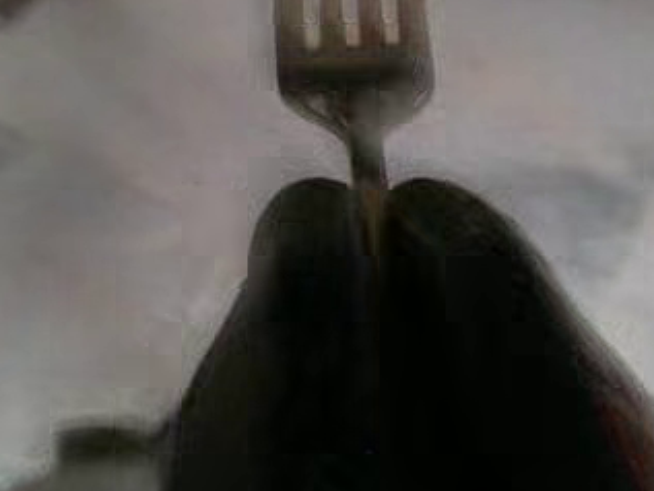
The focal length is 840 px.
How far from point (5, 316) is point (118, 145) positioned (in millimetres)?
165

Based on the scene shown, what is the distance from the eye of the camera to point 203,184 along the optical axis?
2.173ft

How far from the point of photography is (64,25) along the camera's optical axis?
66.0 cm

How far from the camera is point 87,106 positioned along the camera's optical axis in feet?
2.161

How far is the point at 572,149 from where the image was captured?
0.684 meters

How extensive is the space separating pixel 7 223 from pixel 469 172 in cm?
37.7

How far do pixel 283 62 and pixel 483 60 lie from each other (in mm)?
576

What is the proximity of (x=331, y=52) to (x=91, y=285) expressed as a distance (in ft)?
1.875

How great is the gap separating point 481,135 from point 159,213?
26.8 centimetres

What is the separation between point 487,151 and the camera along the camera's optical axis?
67.9cm

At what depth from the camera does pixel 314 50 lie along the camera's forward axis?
0.125 meters

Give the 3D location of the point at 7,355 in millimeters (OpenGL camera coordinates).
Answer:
(-256, -88, -652)

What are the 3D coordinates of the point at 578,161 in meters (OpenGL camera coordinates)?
(0.201, 0.069, -0.684)

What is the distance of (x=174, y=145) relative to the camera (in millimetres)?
661

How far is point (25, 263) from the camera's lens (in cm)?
65.4

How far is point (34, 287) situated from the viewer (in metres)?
0.654

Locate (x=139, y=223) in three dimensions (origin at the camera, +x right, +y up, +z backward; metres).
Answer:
(-0.152, 0.018, -0.659)
